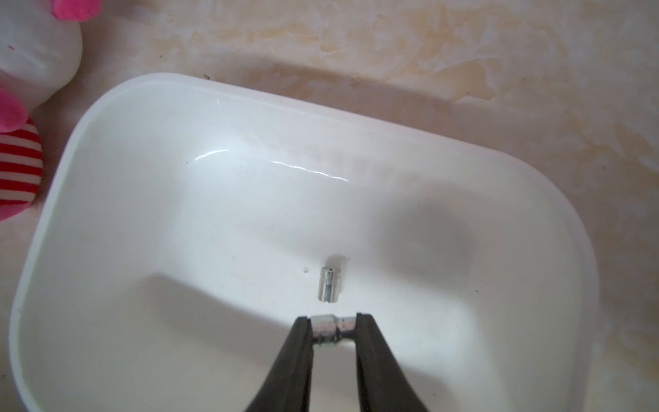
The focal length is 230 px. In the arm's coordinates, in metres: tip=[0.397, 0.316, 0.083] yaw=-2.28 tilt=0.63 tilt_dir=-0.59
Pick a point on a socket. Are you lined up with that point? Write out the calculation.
Socket: pixel (326, 328)
Where the gripper would land if it went straight down: (333, 334)
Offset right in the image: about -0.003 m
Offset up in the image: about 0.003 m
Image right, in the arm's axes = (cos(yaw), sin(yaw)) = (cos(-2.28), sin(-2.28)) = (-0.651, -0.759)
Image up, in the arm's axes = (-sin(yaw), cos(yaw)) = (0.759, -0.651)
Move = offset right * image right + offset up * image up = -0.003 * (-0.651, -0.759) + 0.003 * (0.759, -0.651) = (0.004, 0.000) m
New position = tip + move = (0.397, 0.316) + (0.004, 0.000) = (0.401, 0.316) m
Distance to move = sqrt(0.004^2 + 0.000^2) = 0.004 m
Lined up (within 0.02 m)? 0.004 < 0.02, so yes
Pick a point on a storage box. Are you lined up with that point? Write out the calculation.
Storage box: pixel (150, 107)
Where the gripper would land if it went straight down: (333, 334)
Offset right in the image: about -0.108 m
Offset up in the image: about 0.106 m
Image right, in the arm's axes = (cos(yaw), sin(yaw)) = (cos(-2.28), sin(-2.28)) = (-0.651, -0.759)
Image up, in the arm's axes = (-sin(yaw), cos(yaw)) = (0.759, -0.651)
Move = offset right * image right + offset up * image up = -0.108 * (-0.651, -0.759) + 0.106 * (0.759, -0.651) = (0.151, 0.013) m
New position = tip + move = (0.397, 0.316) + (0.151, 0.013) = (0.548, 0.329) m
Distance to move = sqrt(0.151^2 + 0.013^2) = 0.152 m
Lined up (within 0.02 m)? 0.152 >= 0.02, so no
